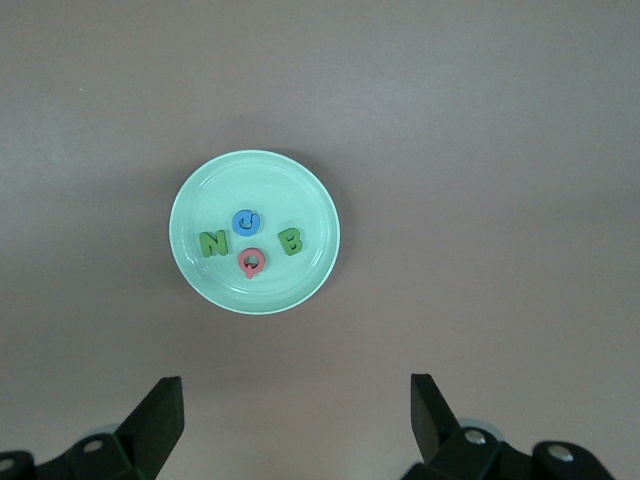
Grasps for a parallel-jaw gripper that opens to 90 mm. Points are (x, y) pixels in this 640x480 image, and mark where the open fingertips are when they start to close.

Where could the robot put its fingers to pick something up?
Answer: [[165, 187], [220, 202]]

